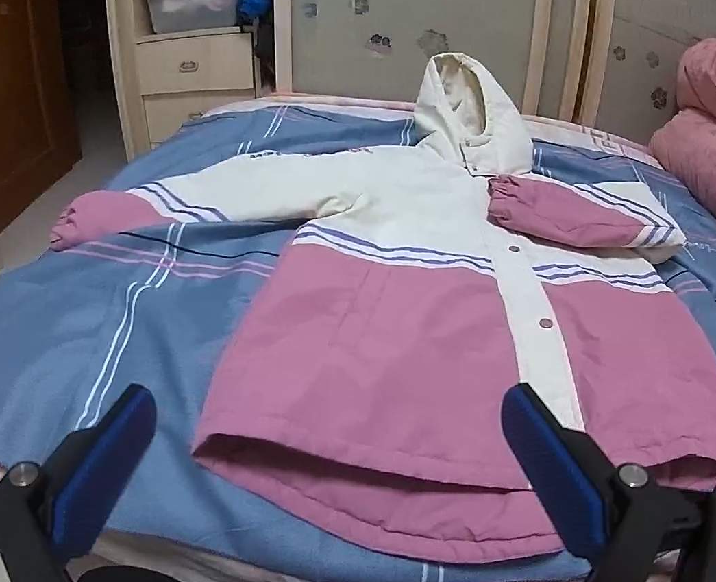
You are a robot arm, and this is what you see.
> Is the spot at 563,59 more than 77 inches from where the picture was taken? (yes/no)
No
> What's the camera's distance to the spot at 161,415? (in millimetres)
317
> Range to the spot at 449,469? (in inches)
11.3
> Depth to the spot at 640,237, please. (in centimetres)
50.3
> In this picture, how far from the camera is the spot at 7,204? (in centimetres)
144.5
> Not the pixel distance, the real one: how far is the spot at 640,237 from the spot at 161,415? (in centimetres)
62.8
